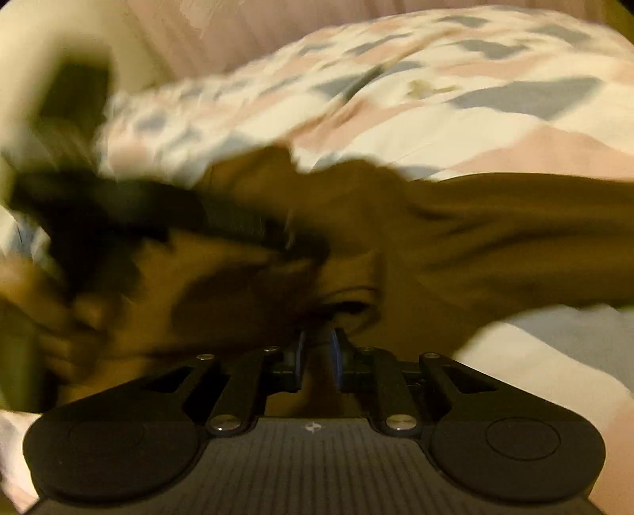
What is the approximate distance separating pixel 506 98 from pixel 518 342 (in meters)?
0.30

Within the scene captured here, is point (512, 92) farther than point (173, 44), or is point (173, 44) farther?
point (173, 44)

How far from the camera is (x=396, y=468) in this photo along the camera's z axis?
4.3cm

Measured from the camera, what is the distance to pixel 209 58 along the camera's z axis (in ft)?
4.55

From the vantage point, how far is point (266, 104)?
46.8 cm

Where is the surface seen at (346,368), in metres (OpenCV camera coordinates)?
(0.010, 0.033, 0.097)

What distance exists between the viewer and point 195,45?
1300 mm

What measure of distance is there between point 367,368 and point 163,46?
2.11 meters

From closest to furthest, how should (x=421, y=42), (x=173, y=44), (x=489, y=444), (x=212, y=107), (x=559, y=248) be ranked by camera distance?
(x=489, y=444) → (x=559, y=248) → (x=421, y=42) → (x=212, y=107) → (x=173, y=44)

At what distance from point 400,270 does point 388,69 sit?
41.2cm

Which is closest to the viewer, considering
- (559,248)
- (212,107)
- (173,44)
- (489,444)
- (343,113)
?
(489,444)

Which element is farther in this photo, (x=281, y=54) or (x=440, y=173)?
(x=281, y=54)

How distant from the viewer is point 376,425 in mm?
58

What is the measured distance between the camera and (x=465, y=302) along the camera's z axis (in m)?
0.15

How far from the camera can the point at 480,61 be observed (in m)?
0.34

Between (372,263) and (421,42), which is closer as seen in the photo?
(372,263)

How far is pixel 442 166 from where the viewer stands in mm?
231

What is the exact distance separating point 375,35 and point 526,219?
27.44 inches

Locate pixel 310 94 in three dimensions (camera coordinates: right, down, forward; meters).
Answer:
(-0.012, -0.283, 0.419)

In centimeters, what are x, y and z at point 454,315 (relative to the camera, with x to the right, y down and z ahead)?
(7.7, 2.5, 15.4)

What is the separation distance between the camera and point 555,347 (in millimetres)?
119

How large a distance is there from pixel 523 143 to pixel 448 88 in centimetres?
17.1

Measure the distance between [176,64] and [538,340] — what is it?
2137 millimetres
